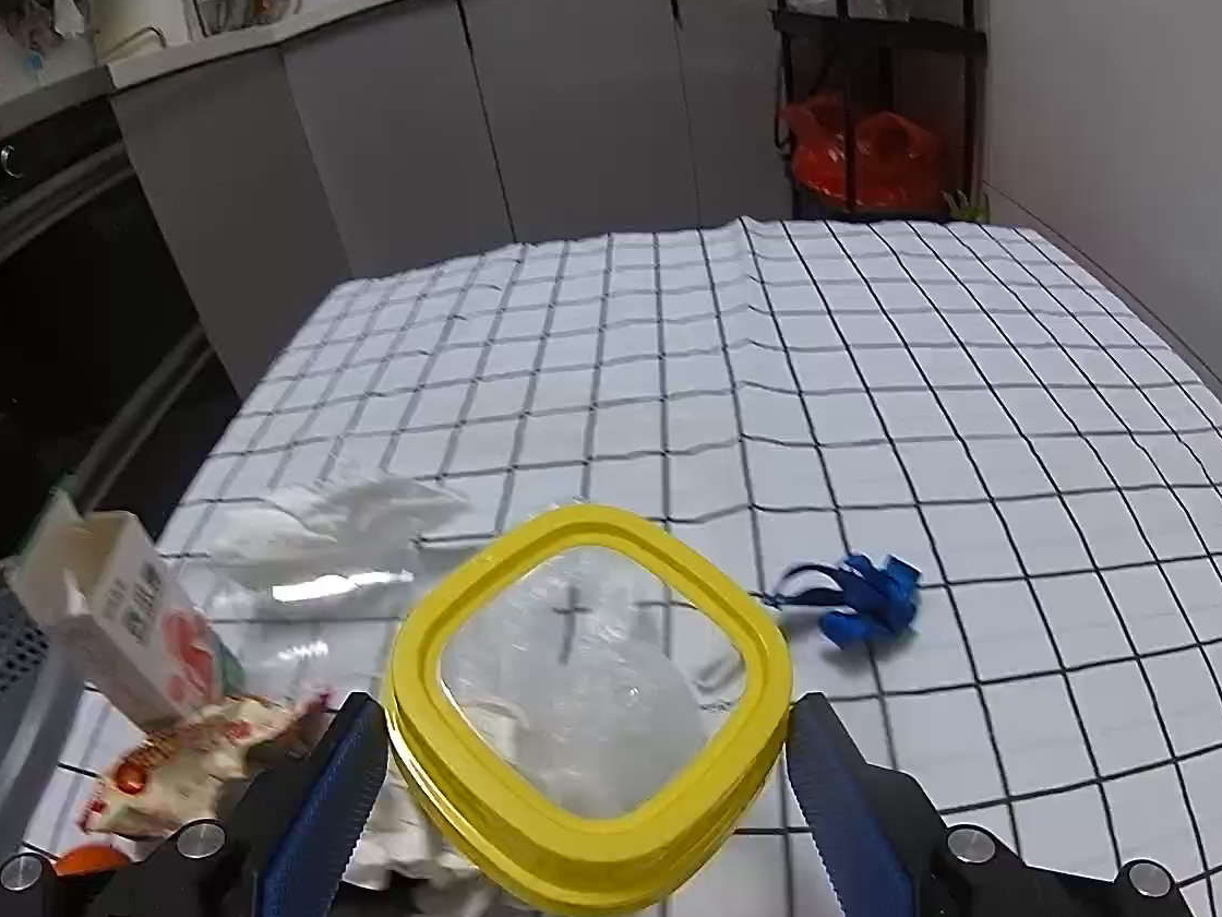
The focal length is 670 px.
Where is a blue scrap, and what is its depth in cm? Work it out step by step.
Pixel: (855, 597)
Endpoints: (836, 650), (845, 555)
Span in pixels = sqrt((845 - 836)**2 + (650 - 555)**2) = 95 px
True span ~ 3.3 cm
Depth = focal length * true span / span in pixels = 670 * 3.3 / 95 = 23.3 cm
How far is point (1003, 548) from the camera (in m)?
0.251
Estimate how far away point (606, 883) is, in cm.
9.5
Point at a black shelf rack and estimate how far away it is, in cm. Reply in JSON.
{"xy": [909, 34], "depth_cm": 57.1}
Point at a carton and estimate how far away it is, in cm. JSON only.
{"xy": [124, 619], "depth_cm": 19.5}
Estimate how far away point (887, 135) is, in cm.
69.8
